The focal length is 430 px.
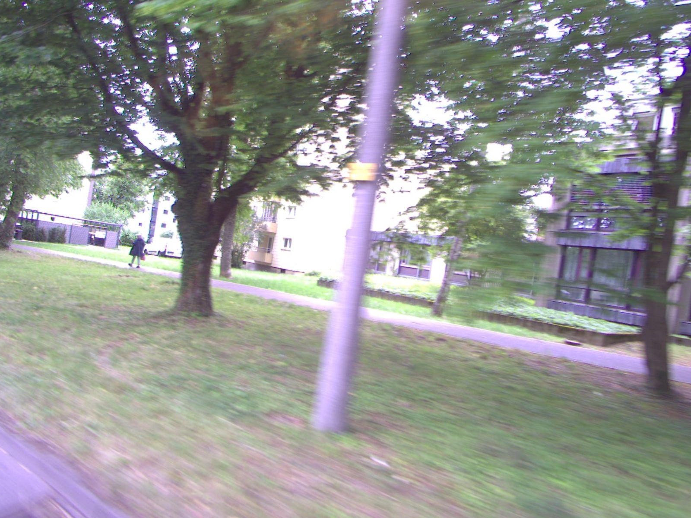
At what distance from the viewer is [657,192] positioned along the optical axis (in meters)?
7.95

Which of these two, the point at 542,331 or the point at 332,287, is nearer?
the point at 542,331

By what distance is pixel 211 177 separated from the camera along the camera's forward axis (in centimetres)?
867

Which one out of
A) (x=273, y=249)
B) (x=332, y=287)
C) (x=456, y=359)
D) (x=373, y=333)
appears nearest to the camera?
(x=456, y=359)

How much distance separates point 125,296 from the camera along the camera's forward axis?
11.3 metres

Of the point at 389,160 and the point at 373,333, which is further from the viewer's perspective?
the point at 373,333

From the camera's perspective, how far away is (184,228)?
864 centimetres

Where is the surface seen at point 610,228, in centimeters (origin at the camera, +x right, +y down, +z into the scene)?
(1166, -131, 1866)

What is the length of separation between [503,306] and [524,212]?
2.22 feet

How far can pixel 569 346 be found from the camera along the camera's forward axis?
37.9 feet

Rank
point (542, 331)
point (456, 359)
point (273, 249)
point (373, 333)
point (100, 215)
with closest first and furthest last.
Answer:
point (456, 359)
point (373, 333)
point (542, 331)
point (273, 249)
point (100, 215)

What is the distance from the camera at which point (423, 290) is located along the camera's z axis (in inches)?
866

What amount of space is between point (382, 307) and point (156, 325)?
9941 millimetres

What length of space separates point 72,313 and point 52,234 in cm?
4212

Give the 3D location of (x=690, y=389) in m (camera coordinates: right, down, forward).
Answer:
(6.61, 2.40, 8.00)

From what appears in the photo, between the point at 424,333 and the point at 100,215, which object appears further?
the point at 100,215

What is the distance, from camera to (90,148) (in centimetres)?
637

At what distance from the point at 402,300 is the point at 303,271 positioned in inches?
657

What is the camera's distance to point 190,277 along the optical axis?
340 inches

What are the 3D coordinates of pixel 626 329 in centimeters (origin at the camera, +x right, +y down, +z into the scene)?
(943, 229, 1414)

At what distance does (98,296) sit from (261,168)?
17.6ft

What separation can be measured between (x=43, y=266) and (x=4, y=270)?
3.20m

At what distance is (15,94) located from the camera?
21.5 feet
